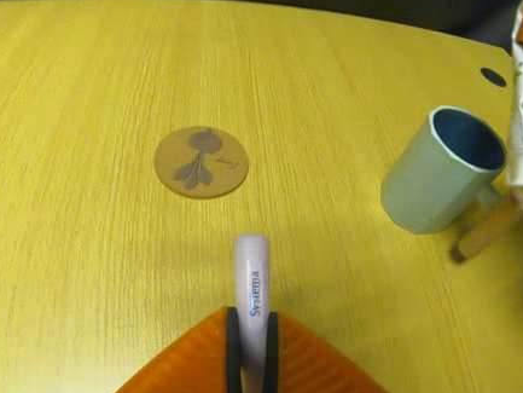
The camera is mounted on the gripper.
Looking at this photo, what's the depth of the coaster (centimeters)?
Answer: 35.9
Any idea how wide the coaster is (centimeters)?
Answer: 8.6
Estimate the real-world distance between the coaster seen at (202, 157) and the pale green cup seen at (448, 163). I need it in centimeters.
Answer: 21.5
